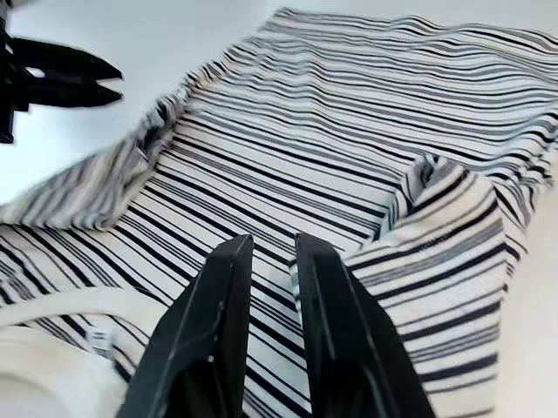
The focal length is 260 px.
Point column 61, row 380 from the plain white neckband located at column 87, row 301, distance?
44mm
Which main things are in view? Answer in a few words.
Garment, black grippers, white surface
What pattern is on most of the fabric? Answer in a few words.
Dark stripes on white
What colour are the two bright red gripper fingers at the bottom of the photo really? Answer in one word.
Black
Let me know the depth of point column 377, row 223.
161mm
